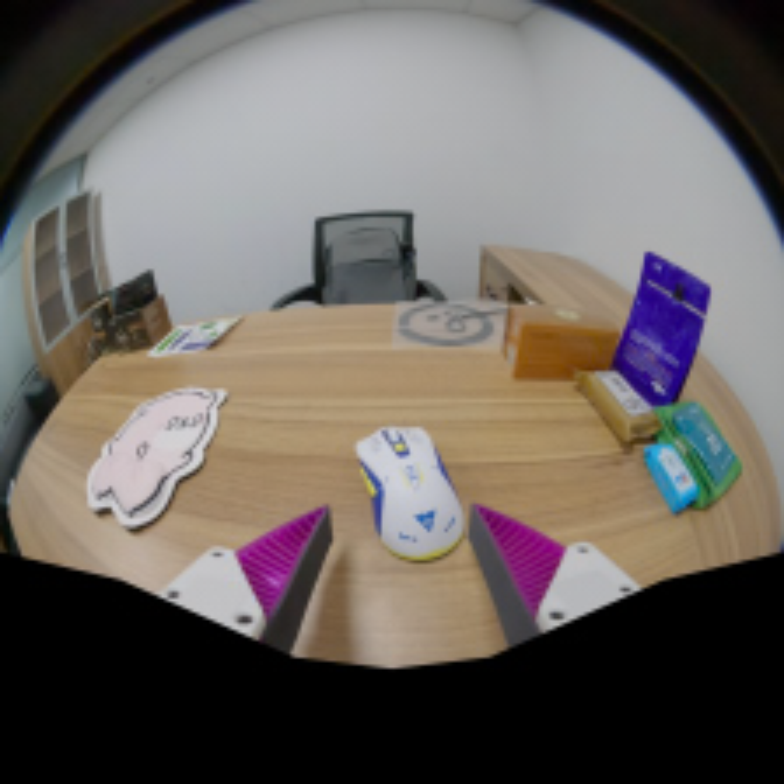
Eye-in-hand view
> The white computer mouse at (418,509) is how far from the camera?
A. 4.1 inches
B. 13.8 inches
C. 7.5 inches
C
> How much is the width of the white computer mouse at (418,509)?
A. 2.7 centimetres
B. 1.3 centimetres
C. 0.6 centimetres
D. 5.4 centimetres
D
